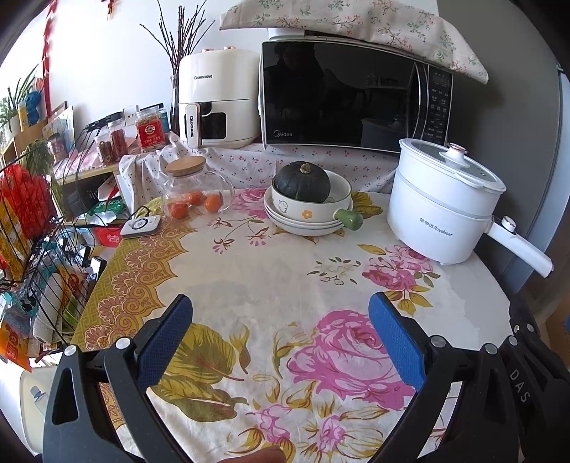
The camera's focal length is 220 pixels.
[request] what depth is the microwave at
Use inches.
[reply] 15.0 inches
[request] The dark squash: how long? Use inches.
[reply] 4.0 inches
[request] Say how far the microwave @ (327,90) is from the white electric pot @ (444,198). Use inches.
[reply] 12.3 inches
